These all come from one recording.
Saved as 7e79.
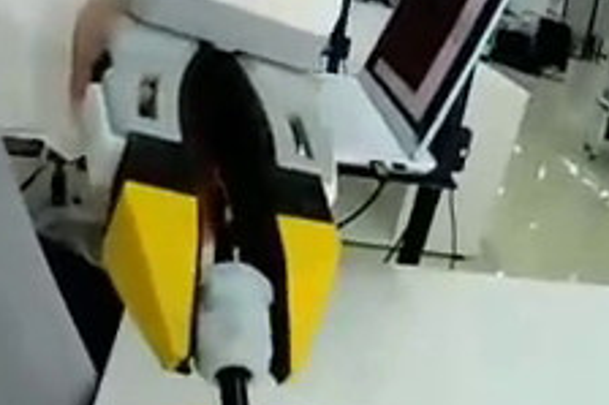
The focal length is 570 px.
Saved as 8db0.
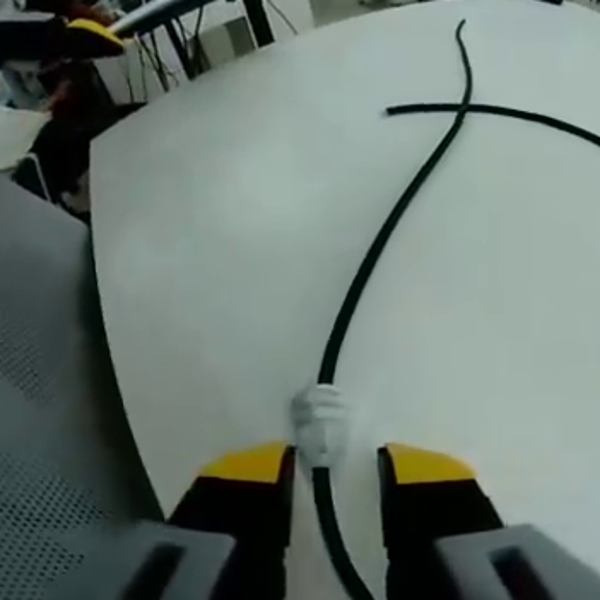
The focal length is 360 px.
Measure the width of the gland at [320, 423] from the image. I'd say 0.9 in.
